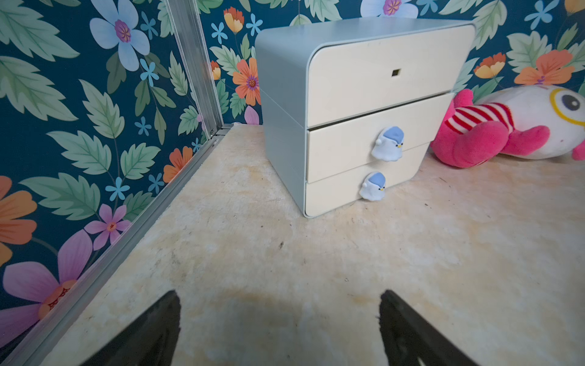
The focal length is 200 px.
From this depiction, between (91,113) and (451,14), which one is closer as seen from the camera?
(91,113)

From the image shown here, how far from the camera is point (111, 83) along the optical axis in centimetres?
27.6

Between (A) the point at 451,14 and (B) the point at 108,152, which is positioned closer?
(B) the point at 108,152

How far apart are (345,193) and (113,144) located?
0.32 m

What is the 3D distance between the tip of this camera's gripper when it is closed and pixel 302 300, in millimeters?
95

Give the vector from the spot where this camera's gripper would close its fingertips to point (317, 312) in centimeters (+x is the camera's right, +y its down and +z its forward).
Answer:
(2.5, 5.0, 7.5)

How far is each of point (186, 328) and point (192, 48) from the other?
0.46 m

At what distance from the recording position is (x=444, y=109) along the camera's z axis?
0.22 meters

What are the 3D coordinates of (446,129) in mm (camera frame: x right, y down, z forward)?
(228, -72, 291)

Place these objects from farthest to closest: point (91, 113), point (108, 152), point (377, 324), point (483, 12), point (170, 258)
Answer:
point (483, 12) > point (108, 152) > point (91, 113) > point (170, 258) > point (377, 324)

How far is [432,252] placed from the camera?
20.4cm

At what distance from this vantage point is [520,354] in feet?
0.47

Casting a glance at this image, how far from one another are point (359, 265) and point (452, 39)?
0.20 metres

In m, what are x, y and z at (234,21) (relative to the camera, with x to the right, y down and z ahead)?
(-0.098, -0.278, 0.377)

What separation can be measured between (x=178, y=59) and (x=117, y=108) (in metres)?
0.16

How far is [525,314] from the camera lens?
16.1 cm

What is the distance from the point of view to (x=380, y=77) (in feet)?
0.56

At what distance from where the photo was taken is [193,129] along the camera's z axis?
1.421 ft

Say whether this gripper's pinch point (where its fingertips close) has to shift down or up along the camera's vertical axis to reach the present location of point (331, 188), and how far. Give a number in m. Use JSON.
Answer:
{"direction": "up", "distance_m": 0.044}

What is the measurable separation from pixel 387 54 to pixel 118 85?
0.34 metres

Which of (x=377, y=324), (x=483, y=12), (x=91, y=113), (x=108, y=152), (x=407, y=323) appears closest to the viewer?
(x=407, y=323)

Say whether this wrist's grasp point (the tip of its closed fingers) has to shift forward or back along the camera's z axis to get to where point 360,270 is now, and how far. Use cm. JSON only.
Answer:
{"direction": "forward", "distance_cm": 9.9}

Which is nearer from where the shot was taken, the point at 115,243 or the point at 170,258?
the point at 170,258

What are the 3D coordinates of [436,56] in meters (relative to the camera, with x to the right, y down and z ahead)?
(0.131, -0.103, 0.179)

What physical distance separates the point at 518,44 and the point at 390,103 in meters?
0.34

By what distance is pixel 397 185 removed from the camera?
27.2cm

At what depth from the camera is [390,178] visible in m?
0.25
